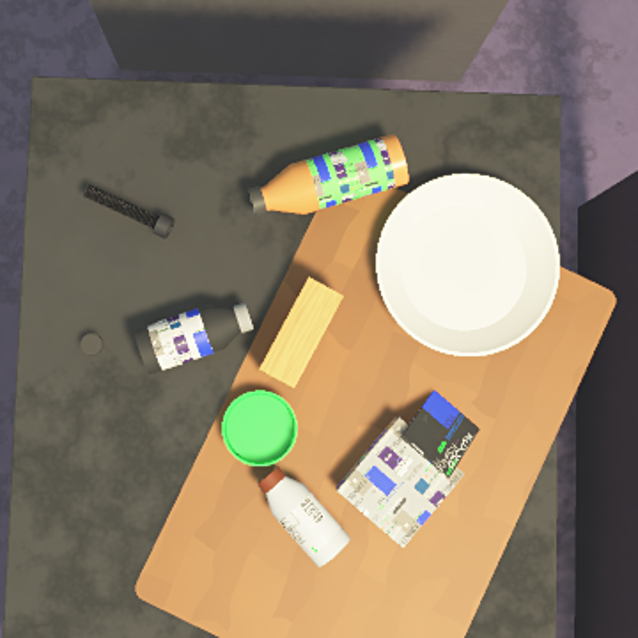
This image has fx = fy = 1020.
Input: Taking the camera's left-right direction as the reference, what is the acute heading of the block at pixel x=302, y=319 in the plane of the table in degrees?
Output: 62
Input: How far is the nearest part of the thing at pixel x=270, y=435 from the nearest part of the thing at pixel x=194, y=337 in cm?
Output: 5
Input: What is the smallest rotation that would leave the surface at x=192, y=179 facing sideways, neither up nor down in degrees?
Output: 90
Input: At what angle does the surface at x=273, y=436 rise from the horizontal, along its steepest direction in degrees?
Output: 0
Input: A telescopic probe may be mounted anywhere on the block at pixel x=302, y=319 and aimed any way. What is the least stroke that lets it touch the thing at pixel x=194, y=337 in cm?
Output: 3
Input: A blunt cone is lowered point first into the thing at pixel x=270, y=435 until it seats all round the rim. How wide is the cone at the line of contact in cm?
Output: 8
